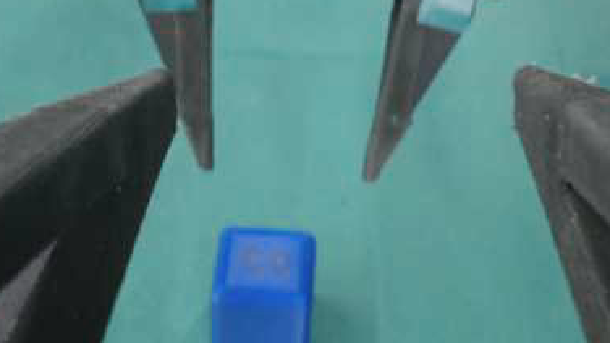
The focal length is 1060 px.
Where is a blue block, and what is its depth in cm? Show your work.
Location: (264, 267)
Opposite edges: (212, 291), (311, 296)
Size in the image = sqrt((311 - 212)**2 + (296 - 291)**2) = 99 px
Real size ~ 3.8 cm
Depth = focal length * real size / size in the image = 1060 * 3.8 / 99 = 40.7 cm
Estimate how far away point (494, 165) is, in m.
0.531
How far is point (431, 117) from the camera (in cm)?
55.3
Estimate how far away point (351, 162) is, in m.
0.522
